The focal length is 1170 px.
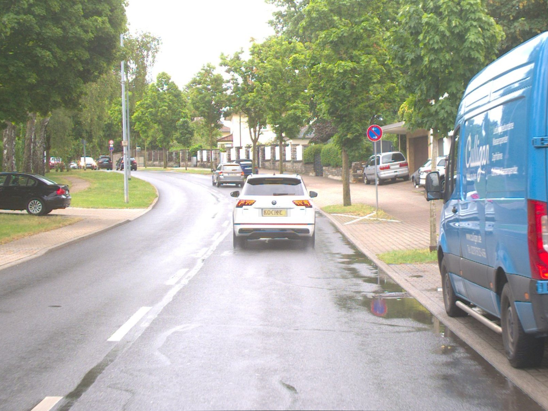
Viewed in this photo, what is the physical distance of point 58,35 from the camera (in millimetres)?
31957

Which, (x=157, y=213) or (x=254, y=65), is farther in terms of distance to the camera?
(x=254, y=65)

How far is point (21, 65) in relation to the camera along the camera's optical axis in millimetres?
31993

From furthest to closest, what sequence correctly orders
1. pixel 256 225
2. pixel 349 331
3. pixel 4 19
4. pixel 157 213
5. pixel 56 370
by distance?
pixel 157 213 > pixel 4 19 > pixel 256 225 > pixel 349 331 > pixel 56 370

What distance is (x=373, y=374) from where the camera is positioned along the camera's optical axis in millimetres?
9597

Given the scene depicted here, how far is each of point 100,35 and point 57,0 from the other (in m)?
1.71

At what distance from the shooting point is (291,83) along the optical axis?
69.4 metres

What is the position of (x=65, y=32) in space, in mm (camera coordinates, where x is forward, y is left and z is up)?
(32310, 5744, 4746)

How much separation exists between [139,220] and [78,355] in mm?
27536

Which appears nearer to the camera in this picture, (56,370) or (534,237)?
(534,237)

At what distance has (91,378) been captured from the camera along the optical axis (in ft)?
31.0

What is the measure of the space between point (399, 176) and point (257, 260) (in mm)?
42618

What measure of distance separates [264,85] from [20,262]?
57640 millimetres

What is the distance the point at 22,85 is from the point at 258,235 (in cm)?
1275

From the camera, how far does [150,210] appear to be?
4501cm

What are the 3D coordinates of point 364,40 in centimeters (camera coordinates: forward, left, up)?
(4378, -340, 613)

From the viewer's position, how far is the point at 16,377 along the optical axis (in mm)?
9426

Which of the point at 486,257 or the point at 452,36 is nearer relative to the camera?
the point at 486,257

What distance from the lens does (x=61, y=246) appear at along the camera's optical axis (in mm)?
25376

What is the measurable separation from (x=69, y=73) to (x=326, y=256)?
1328 cm

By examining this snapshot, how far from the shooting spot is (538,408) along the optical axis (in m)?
7.96

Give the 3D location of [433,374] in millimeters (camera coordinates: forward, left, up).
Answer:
(9531, -1292, -1367)

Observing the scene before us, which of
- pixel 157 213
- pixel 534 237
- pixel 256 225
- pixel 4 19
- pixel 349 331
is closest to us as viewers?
pixel 534 237
